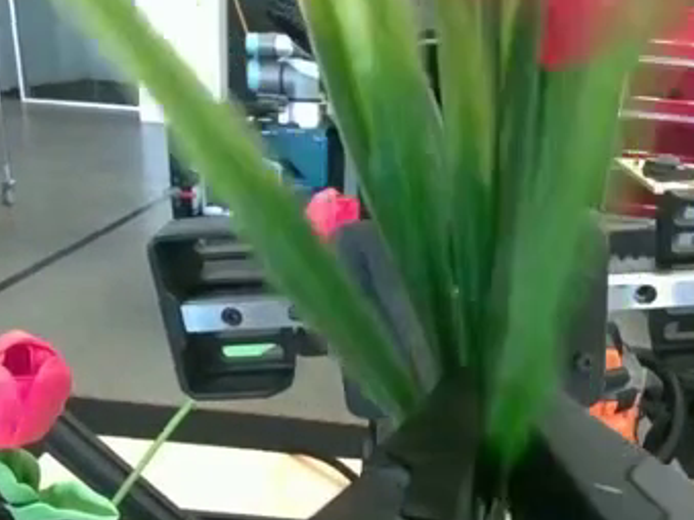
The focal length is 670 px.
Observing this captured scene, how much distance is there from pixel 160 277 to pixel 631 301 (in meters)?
0.139

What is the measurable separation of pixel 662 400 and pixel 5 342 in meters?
1.982

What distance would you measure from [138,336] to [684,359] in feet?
8.623

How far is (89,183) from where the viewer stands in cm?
446.0

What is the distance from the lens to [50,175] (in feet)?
14.973

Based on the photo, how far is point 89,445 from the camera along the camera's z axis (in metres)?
0.473

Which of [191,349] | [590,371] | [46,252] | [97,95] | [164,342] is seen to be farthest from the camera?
[97,95]

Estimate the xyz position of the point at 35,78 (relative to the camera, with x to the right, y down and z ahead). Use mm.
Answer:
(-2186, -1286, 5035)

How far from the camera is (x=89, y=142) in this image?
17.449 ft

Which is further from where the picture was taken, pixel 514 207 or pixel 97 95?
pixel 97 95

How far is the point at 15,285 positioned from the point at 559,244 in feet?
11.060

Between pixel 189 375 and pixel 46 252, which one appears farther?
pixel 46 252

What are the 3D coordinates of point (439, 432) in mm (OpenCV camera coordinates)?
(11, 21, 78)

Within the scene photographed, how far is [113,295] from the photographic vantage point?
303.0cm

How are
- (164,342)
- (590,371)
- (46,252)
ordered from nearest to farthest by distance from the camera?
(590,371) → (164,342) → (46,252)

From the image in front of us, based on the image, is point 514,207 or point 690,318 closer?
point 514,207

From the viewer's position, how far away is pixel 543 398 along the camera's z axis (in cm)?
8.6

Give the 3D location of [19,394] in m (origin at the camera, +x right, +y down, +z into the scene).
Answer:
(-0.103, 0.043, 0.224)

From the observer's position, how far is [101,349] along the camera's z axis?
100.82 inches

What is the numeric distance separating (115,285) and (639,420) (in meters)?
2.317

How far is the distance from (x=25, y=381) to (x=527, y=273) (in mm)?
190

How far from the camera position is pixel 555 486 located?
0.071m

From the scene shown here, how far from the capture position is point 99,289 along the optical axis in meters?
3.078
